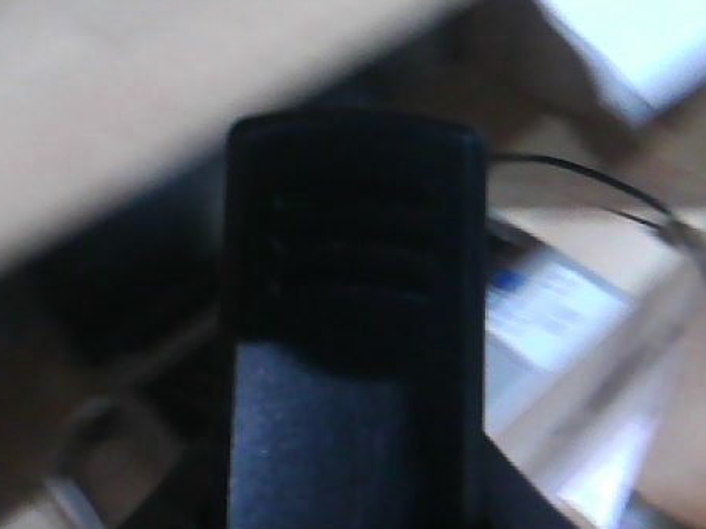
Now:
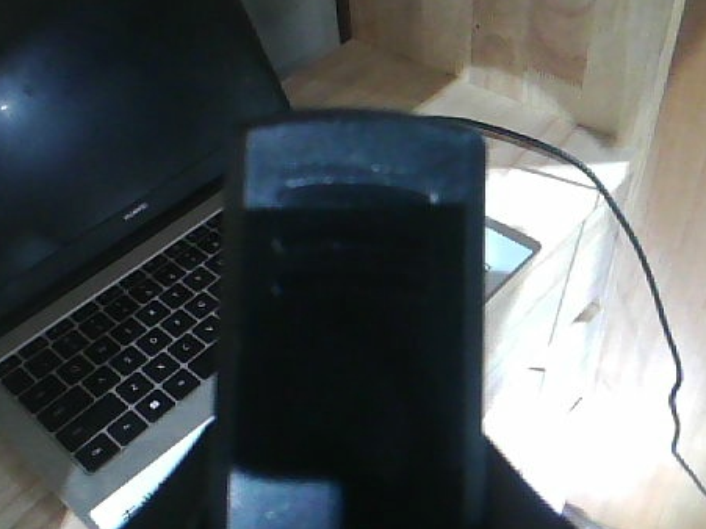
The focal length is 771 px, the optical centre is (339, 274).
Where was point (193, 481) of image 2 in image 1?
on the gripper
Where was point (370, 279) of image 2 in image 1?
moved
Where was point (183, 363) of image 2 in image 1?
hidden
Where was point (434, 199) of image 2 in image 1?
moved
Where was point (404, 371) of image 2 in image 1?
moved
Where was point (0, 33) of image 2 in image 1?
hidden
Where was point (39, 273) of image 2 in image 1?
[174, 290]
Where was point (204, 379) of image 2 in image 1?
hidden
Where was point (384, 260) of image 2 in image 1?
moved
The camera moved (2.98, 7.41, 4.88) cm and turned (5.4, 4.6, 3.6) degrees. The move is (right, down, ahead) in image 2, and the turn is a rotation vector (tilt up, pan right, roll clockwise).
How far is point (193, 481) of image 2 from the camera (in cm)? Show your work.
Same point in image 1: it moves with the camera, so can't triangulate
Depth by eye ≈ 10.1 cm
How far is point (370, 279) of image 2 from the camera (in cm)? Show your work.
Same point in image 1: it moved, so can't triangulate
Depth by eye ≈ 9.1 cm
